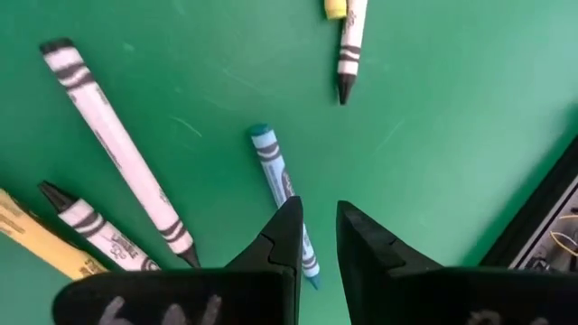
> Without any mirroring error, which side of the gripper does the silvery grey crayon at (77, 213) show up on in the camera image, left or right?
left
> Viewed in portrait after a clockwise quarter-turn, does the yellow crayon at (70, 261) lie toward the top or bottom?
top
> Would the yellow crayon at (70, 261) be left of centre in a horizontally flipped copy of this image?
no
